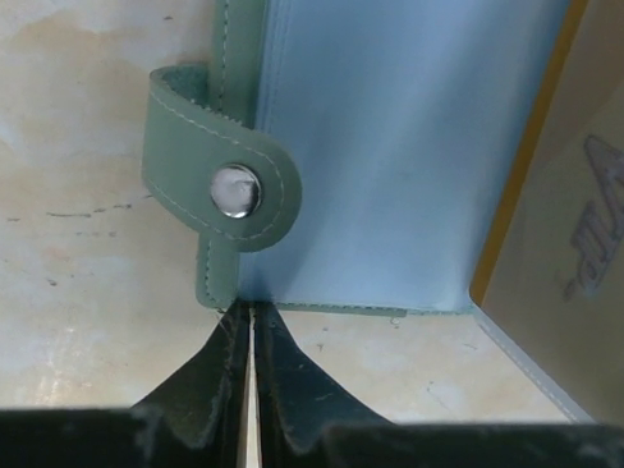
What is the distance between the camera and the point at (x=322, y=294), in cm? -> About 15.1 cm.
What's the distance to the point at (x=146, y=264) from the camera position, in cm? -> It's about 13.8 cm away.
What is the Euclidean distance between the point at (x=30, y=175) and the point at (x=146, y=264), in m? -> Roughly 0.035 m in a straight line.
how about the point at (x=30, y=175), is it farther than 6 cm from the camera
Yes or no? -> yes
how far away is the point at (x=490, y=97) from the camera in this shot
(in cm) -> 13.2 cm.
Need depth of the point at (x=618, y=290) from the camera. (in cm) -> Close to 11.5 cm.
